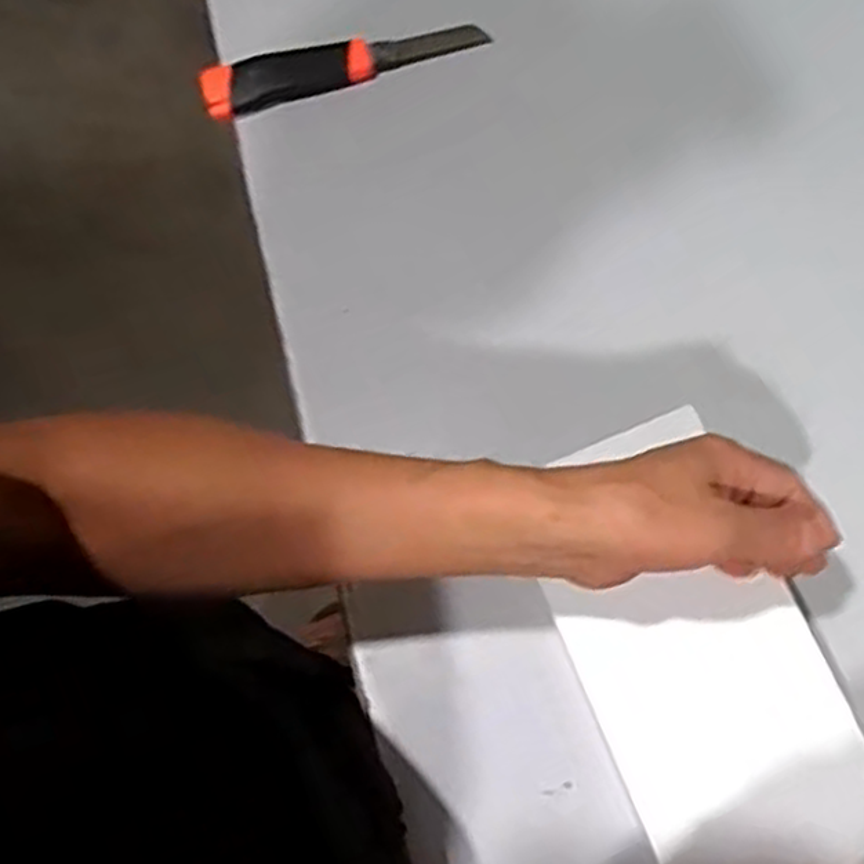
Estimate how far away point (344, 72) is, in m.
0.675
